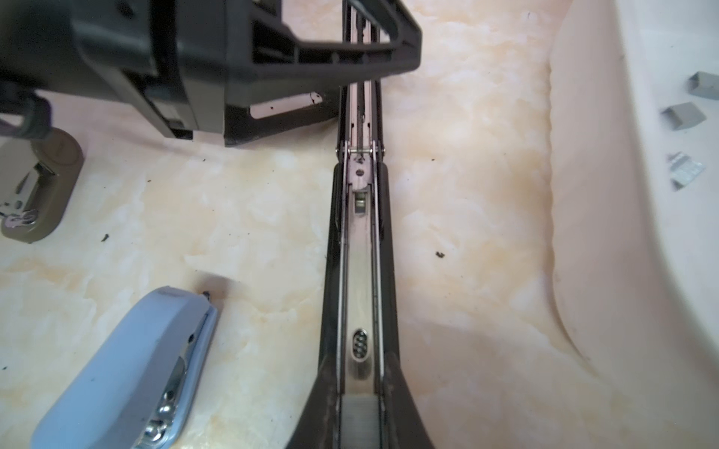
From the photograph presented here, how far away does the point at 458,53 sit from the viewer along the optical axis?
18.7cm

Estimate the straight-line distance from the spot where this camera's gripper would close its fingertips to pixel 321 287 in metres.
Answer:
0.04

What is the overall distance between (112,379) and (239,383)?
0.05 metres

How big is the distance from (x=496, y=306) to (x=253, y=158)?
6.32 inches

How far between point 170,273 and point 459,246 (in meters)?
0.16

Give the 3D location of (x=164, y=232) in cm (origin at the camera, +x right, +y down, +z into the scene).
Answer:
(-11.3, 0.4, 14.8)

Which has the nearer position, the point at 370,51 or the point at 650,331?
the point at 650,331

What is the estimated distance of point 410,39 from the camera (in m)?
0.10

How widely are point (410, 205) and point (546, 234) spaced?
0.07 metres

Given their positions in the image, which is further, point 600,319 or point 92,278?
point 92,278

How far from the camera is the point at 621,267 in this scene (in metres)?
0.07

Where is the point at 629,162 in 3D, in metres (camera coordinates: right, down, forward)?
(0.082, -0.018, 0.076)

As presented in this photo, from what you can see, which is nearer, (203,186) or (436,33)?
(203,186)

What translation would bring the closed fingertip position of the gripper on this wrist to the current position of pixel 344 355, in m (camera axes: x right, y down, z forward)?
(-0.003, -0.007, -0.006)

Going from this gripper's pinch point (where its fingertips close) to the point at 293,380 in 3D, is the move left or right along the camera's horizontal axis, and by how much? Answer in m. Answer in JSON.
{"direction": "left", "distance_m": 0.028}

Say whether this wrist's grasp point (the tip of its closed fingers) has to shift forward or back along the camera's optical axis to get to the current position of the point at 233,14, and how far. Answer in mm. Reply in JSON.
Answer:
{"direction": "back", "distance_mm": 33}

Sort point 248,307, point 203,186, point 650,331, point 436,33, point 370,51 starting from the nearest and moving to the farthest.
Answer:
point 650,331 < point 370,51 < point 248,307 < point 203,186 < point 436,33

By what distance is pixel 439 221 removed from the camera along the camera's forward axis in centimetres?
13.8

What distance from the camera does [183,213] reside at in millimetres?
151

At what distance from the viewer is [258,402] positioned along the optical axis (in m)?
0.11

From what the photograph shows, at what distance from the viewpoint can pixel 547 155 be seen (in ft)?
0.49

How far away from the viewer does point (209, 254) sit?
5.52 inches

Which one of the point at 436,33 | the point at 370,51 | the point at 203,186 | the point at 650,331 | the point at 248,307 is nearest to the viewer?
the point at 650,331

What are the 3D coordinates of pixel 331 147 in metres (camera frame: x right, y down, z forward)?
(-0.017, -0.047, 0.162)

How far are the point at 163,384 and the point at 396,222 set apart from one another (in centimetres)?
12.1

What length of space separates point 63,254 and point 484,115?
26.8cm

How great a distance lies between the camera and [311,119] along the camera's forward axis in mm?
160
